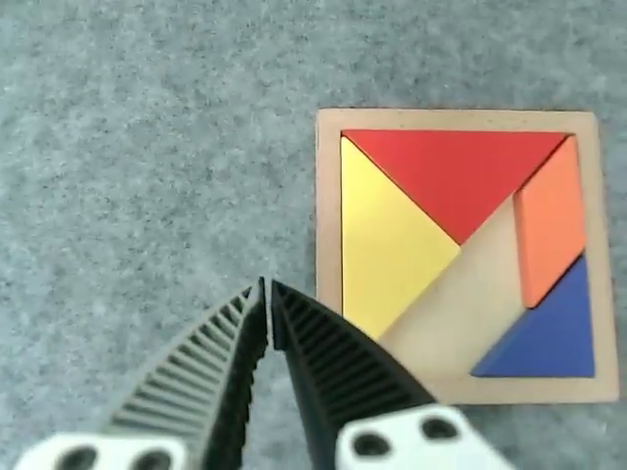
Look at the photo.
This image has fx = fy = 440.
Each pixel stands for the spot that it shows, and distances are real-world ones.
As the crow flies, pixel (391, 328) to pixel (55, 352) is 14 cm.
Seen from the camera, pixel (594, 313) lies at a depth of 18 cm.
Pixel (475, 35) appears at a camera distance of 20 cm.
Pixel (55, 352) appears at a camera distance of 18 cm.
The z-distance from the camera to pixel (391, 328) is 18 cm.
